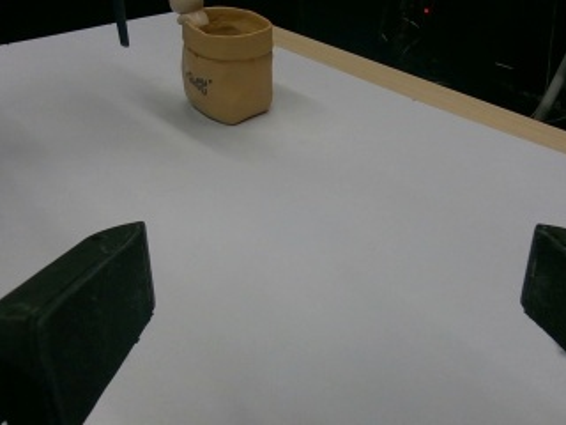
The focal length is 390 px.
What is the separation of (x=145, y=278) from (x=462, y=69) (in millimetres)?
1983

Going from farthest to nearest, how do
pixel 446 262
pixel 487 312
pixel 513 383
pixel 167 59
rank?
pixel 167 59, pixel 446 262, pixel 487 312, pixel 513 383

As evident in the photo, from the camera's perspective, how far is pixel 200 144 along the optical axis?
32.0 cm

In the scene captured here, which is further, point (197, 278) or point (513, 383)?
point (197, 278)

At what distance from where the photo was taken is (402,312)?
202mm

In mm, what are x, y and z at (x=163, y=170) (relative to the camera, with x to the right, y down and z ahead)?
(-89, -31, 292)

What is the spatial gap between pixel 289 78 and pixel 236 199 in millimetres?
204

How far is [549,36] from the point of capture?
55.75 inches

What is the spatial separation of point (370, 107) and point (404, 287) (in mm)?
216

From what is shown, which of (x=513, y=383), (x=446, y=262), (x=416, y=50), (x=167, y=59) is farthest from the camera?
(x=416, y=50)

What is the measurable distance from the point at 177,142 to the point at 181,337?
179 mm

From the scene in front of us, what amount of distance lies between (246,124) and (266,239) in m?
0.141

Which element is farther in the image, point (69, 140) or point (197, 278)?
point (69, 140)

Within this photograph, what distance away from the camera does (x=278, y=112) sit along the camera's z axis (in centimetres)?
36.0

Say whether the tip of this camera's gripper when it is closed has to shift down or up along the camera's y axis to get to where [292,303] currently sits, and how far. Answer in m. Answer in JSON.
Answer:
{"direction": "down", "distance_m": 0.042}

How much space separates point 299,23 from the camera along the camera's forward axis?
1.440m

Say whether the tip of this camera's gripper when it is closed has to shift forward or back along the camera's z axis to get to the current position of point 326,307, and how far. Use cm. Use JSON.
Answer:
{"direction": "forward", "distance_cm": 9.3}

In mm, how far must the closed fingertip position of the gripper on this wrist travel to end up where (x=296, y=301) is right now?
104

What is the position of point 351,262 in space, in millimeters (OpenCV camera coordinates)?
(41, 30, 227)

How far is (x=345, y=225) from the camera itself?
0.250 metres

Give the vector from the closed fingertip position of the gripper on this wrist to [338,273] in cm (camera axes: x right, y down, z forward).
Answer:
(1.8, 2.9, 11.0)

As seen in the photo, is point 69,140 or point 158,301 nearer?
point 158,301

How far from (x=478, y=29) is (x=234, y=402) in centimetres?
189.6

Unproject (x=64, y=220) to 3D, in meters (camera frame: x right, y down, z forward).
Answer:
(-0.139, 0.005, 0.252)

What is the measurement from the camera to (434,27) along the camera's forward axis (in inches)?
68.51

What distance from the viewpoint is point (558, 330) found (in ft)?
0.254

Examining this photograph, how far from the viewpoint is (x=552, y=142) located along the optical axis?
14.27 inches
